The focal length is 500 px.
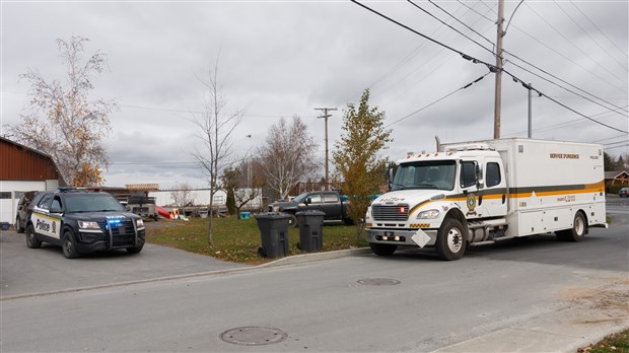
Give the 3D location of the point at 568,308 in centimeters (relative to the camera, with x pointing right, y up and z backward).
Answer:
(379, -198, -752)

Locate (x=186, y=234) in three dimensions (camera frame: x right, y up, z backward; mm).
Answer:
(-5112, -2324, -20062)

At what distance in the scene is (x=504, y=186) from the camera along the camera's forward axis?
14516mm

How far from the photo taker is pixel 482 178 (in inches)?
549

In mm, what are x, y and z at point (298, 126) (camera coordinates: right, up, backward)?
(-1693, 5406, -54219)

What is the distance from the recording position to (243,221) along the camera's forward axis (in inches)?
1096

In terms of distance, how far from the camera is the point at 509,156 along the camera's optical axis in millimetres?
14617

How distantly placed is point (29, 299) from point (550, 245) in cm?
1469

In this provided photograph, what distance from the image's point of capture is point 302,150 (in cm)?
5297

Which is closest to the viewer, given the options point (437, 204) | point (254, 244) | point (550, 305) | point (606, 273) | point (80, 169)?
point (550, 305)

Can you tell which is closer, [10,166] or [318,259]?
[318,259]

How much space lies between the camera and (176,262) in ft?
42.4

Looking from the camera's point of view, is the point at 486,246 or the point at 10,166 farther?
the point at 10,166

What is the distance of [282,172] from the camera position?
49.7 metres

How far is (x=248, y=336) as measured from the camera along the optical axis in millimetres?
6137

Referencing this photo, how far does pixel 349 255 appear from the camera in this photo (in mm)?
14516

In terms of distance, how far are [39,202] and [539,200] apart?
15.2 meters

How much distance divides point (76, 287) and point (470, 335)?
7405 millimetres

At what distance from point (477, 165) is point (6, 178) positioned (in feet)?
84.0

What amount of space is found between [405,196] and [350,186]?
351 cm

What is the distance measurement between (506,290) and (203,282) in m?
5.79

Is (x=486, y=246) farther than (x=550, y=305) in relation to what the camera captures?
Yes

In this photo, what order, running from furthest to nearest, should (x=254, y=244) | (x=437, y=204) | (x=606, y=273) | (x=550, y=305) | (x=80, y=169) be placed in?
(x=80, y=169) > (x=254, y=244) > (x=437, y=204) > (x=606, y=273) > (x=550, y=305)
